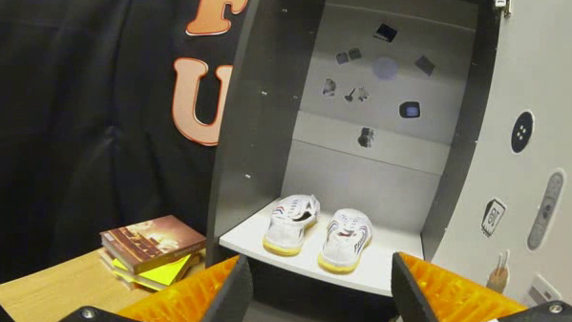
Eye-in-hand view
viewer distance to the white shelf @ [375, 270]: 48.0cm
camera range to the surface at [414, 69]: 59.7cm
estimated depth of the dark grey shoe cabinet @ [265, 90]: 51.4cm
